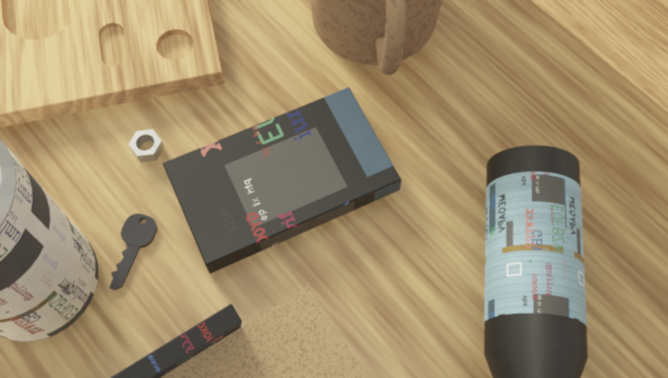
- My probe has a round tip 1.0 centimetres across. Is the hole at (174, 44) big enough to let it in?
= Yes
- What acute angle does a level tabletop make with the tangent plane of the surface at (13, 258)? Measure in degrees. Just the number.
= 90
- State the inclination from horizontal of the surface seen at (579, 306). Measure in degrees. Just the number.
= 46
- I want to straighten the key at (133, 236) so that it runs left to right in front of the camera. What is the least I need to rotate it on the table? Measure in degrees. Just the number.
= 72
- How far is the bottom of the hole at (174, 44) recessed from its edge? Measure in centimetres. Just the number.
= 0.5
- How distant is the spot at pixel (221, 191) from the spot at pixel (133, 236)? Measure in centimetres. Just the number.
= 5.4
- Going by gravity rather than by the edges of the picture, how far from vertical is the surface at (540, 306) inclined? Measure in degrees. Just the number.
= 83
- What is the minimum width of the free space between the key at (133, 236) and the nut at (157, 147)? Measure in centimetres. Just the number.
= 3.3
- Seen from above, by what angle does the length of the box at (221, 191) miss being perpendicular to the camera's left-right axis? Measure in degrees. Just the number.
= 65
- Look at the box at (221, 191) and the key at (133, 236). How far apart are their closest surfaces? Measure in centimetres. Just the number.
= 1.6
